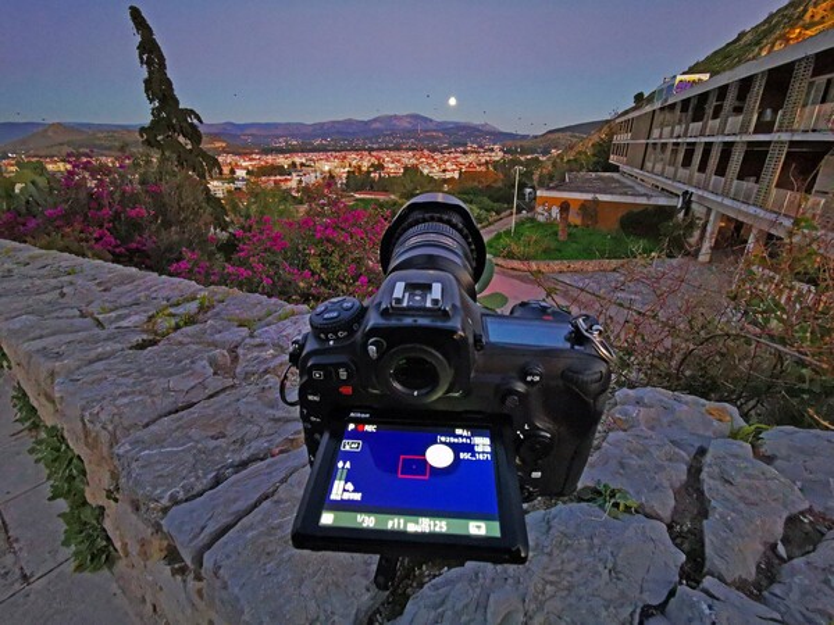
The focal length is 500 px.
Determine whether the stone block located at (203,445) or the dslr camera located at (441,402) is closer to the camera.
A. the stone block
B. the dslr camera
B
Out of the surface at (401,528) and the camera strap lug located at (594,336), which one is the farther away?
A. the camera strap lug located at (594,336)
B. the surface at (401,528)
A
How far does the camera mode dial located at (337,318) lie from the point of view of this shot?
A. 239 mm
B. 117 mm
A
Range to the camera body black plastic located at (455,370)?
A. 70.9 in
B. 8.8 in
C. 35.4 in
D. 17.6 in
B
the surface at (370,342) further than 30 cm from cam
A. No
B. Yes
A
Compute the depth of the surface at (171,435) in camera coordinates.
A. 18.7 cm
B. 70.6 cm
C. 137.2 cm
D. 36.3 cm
D
